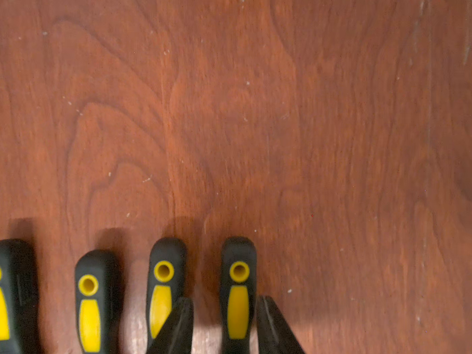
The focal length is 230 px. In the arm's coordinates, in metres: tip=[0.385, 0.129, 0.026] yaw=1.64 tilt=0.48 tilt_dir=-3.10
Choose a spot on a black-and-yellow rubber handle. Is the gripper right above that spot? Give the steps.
Black-and-yellow rubber handle: pixel (5, 261)
Where the gripper would land: (230, 313)
Error right in the image ≈ -0.095 m
Error up in the image ≈ 0.019 m
Image right, in the arm's axes = (cos(yaw), sin(yaw)) = (cos(1.64), sin(1.64)) = (-0.069, 0.998)
Image up, in the arm's axes = (-sin(yaw), cos(yaw)) = (-0.998, -0.069)
Move = error right × image right + error up × image up = -0.095 × (-0.069, 0.998) + 0.019 × (-0.998, -0.069) = (-0.012, -0.096) m
Target = tip + move = (0.385, 0.129) + (-0.012, -0.096) = (0.373, 0.033) m
Length of the move = √((-0.012)² + (-0.096)²) = 0.097 m
Lined up (within 0.02 m)? 0.097 ≥ 0.02, so no
